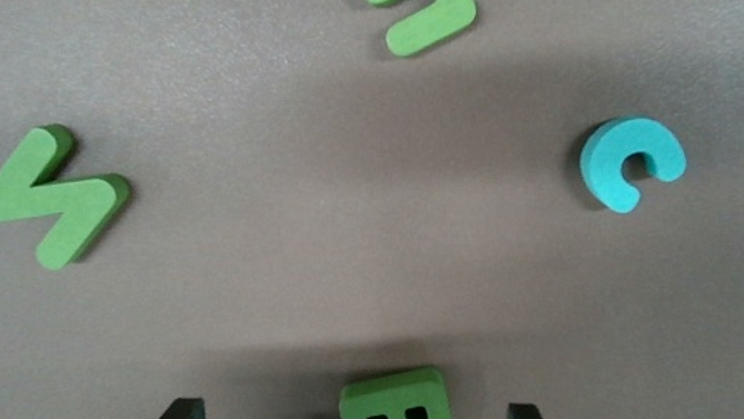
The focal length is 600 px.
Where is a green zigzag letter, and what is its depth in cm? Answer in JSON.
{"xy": [53, 196], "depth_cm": 16.2}
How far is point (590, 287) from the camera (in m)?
0.171
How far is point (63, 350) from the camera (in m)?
0.179
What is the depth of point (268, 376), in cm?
17.9
